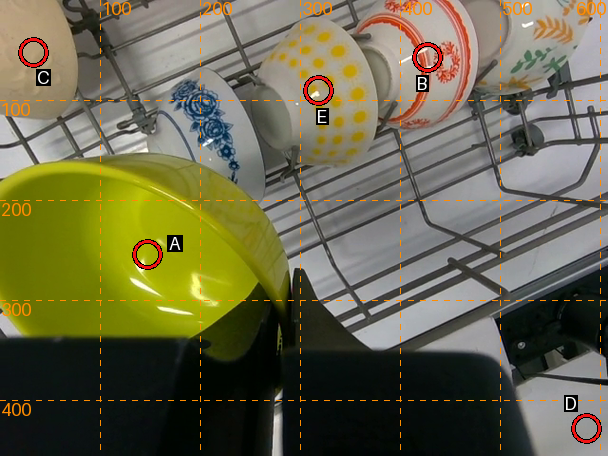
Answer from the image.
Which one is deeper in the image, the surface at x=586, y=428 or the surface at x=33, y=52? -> surface at x=586, y=428
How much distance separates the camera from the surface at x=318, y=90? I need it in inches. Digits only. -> 10.2
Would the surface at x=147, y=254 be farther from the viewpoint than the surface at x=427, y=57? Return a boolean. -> False
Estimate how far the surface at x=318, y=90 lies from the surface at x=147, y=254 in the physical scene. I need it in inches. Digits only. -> 6.4
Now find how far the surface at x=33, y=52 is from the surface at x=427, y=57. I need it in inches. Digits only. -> 10.6
